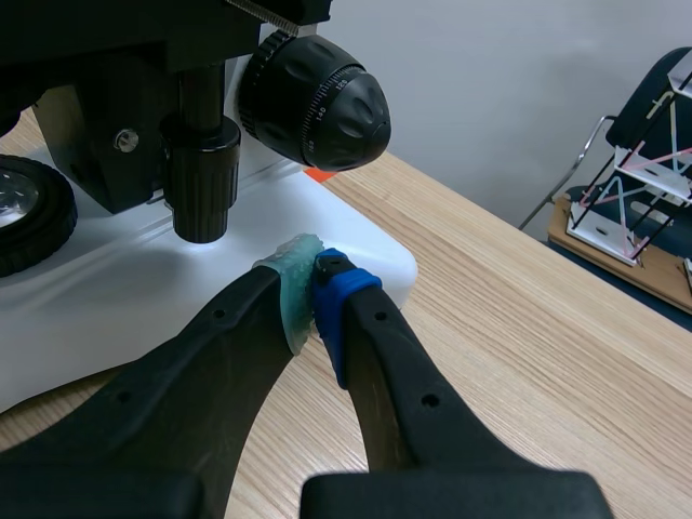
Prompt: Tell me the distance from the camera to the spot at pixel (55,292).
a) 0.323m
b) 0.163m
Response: b

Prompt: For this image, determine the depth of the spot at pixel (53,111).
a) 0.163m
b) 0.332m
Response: a

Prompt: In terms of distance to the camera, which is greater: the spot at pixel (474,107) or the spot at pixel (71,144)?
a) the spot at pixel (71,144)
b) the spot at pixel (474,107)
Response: b

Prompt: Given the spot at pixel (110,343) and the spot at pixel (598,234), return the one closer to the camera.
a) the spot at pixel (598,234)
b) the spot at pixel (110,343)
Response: b

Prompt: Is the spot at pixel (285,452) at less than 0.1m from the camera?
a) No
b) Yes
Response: a

